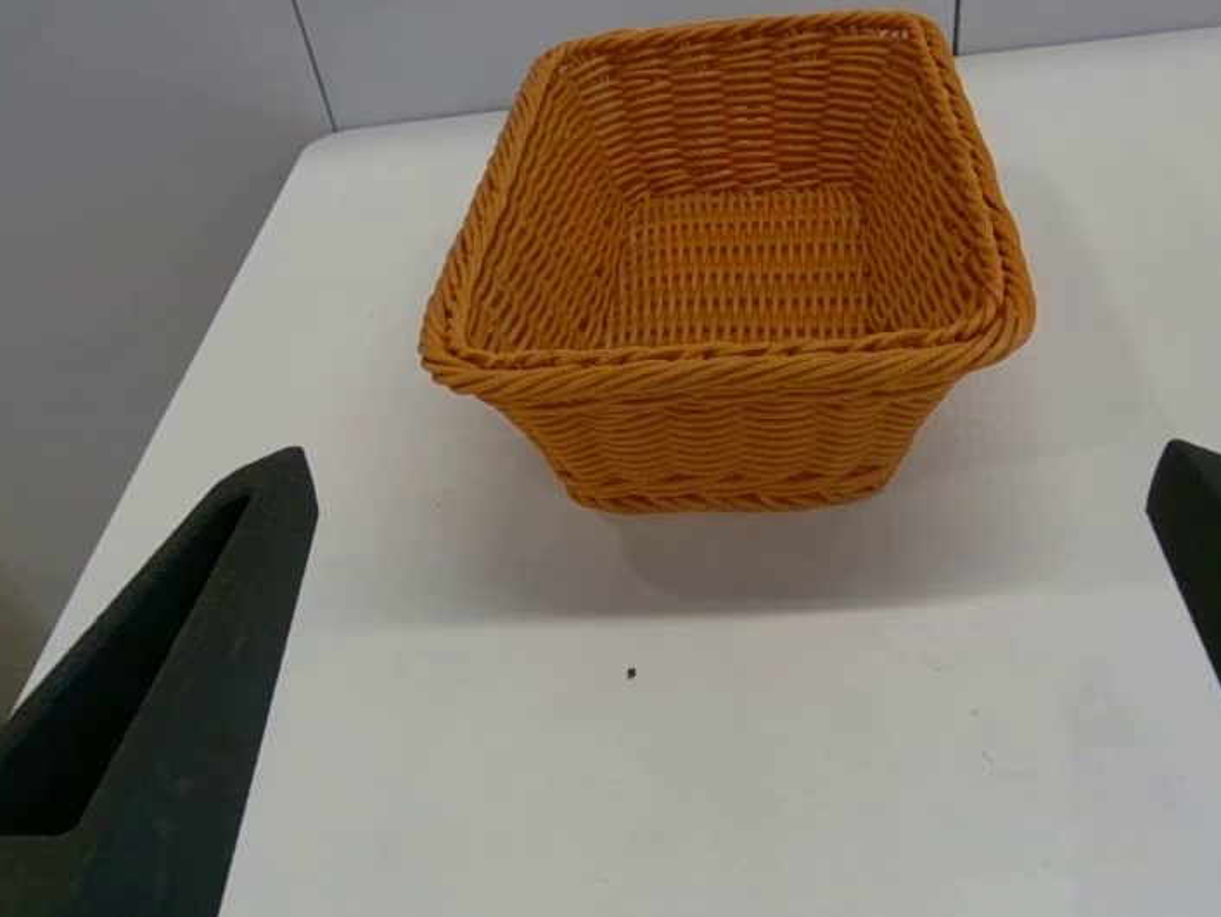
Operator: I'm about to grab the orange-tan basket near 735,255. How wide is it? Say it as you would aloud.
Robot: twenty centimetres
